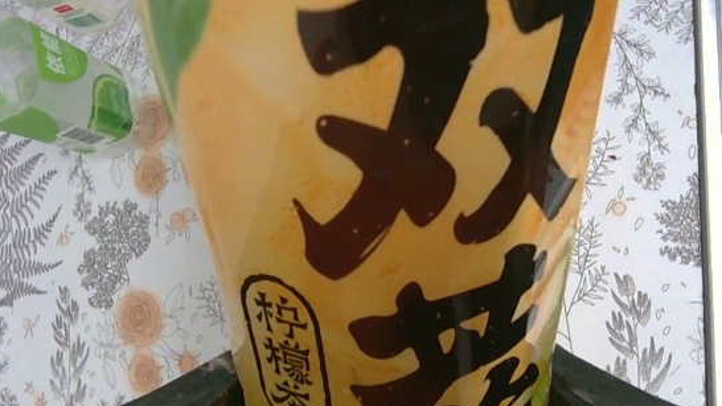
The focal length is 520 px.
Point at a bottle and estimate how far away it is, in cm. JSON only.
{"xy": [48, 91], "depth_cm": 30.2}
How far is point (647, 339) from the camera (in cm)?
30.2
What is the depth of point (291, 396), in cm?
6.9
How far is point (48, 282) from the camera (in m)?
0.403
